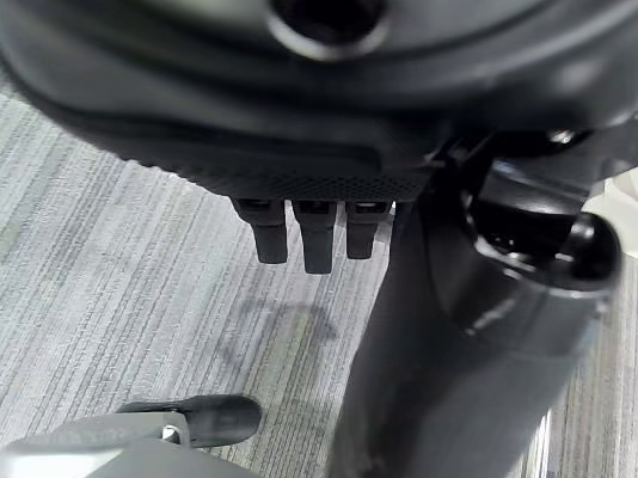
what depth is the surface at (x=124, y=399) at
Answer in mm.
Approx. 518 mm.

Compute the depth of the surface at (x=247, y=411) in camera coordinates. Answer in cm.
Approx. 52.5 cm.

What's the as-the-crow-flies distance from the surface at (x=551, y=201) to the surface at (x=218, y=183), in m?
Approx. 0.062 m.

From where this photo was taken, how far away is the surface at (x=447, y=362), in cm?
Approx. 5.7 cm.

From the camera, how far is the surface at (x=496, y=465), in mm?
Approx. 62 mm.

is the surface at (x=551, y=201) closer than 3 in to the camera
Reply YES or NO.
YES.

